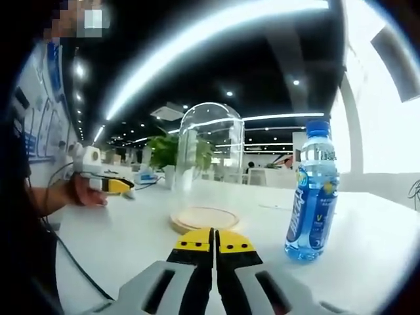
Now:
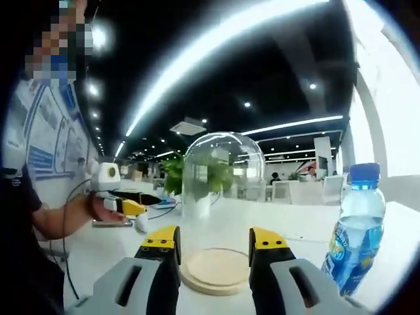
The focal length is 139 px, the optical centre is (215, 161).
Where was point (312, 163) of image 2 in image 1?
[289, 156]
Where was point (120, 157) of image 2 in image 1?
[99, 141]
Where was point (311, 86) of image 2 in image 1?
[295, 83]
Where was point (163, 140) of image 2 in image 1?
[142, 125]
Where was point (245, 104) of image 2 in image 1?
[228, 93]
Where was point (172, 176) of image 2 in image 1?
[159, 147]
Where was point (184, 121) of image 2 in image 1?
[166, 106]
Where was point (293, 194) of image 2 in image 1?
[268, 179]
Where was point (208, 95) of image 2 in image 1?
[192, 82]
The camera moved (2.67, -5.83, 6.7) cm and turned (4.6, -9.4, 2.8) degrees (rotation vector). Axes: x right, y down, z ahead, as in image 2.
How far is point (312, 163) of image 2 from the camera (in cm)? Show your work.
In image 1: (289, 156)
Lens distortion: too large to triangulate
Depth ≈ 440.4 cm
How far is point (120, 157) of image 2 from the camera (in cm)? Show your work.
In image 1: (99, 141)
Lens distortion: too large to triangulate
Depth ≈ 492.5 cm
